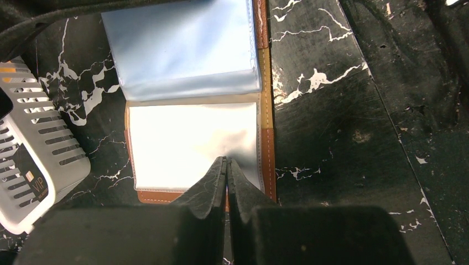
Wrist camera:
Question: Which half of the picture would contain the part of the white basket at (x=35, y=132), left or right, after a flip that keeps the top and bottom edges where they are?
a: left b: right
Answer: b

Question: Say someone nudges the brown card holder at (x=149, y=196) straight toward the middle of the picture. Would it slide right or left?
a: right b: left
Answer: a

